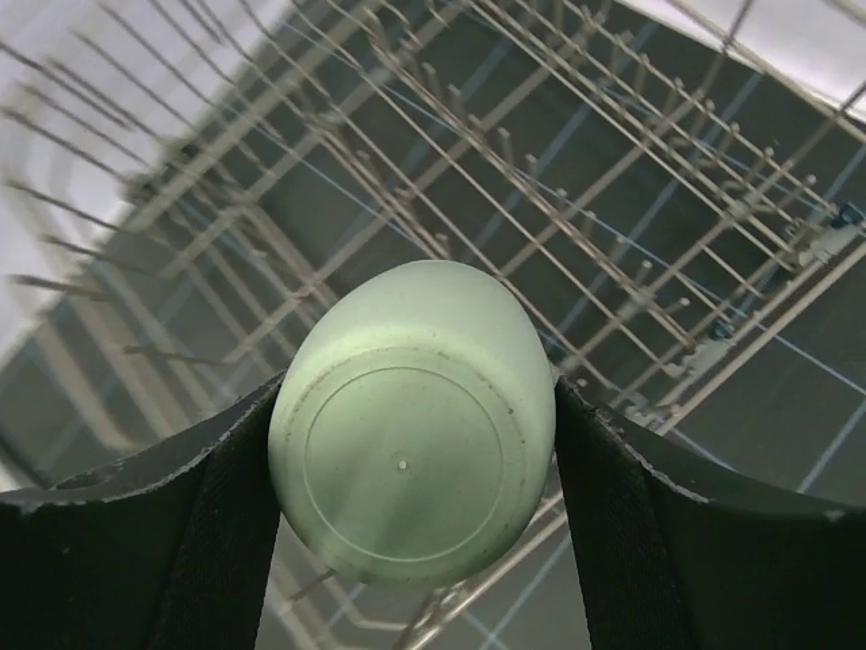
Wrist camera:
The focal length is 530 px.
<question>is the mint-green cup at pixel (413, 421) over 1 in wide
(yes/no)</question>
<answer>Yes.</answer>
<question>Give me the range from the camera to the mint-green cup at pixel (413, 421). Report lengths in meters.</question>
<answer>0.107</answer>
